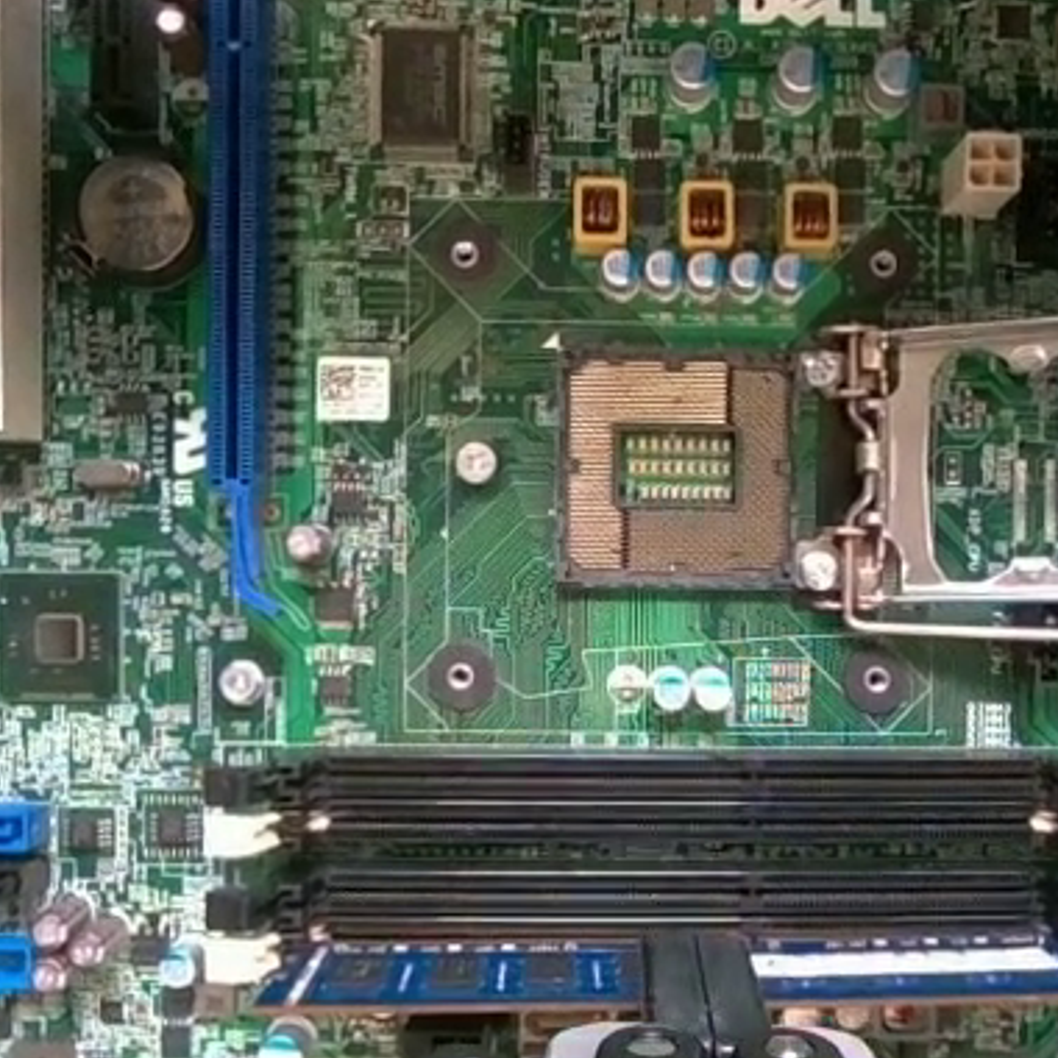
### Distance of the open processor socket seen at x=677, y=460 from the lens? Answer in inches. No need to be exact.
Around 8 inches.

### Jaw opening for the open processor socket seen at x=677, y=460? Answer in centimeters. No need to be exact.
I'd say 4 centimeters.

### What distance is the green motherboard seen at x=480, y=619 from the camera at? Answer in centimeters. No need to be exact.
About 20 centimeters.

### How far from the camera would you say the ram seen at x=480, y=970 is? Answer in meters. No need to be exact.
The ram seen at x=480, y=970 sits about 0.18 meters away.

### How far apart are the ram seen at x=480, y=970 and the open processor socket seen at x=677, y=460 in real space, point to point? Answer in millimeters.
About 94 millimeters, straight-line.

